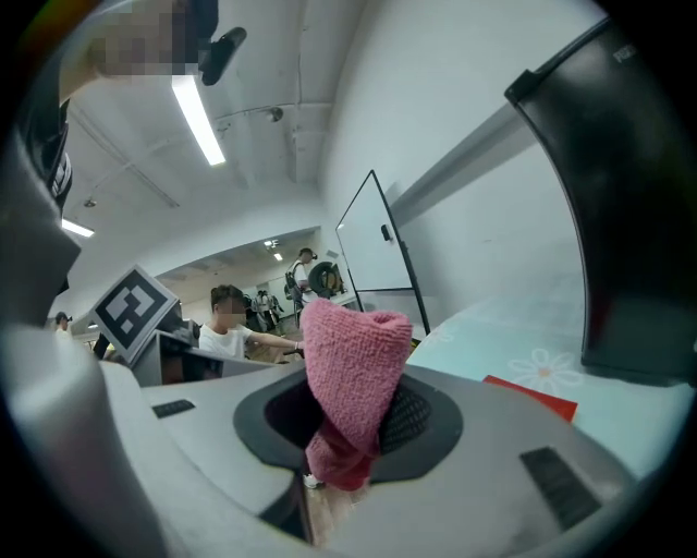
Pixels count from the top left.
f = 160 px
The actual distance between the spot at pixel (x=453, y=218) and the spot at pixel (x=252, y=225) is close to 9.8 ft.
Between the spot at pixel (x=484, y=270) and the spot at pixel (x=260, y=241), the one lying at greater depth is the spot at pixel (x=260, y=241).
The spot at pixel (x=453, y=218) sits 3.0 ft from the camera.
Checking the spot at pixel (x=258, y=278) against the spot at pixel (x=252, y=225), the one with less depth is the spot at pixel (x=252, y=225).
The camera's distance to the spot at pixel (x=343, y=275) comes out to 10.2 ft.
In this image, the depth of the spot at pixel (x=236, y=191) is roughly 8.2 ft.
